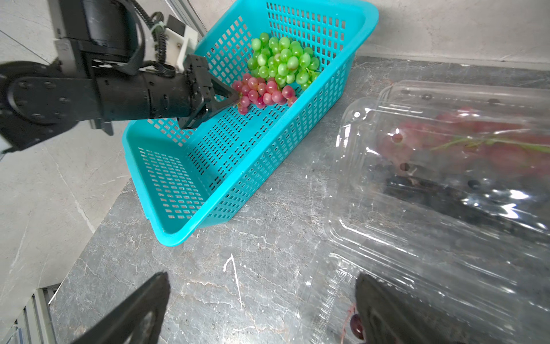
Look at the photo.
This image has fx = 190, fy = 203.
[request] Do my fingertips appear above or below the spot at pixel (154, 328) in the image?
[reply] above
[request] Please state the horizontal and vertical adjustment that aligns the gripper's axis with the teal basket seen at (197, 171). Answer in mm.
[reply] left: 133, down: 78
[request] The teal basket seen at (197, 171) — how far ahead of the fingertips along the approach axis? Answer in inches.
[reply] 10.8
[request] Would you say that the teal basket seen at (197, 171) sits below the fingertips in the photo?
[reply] no
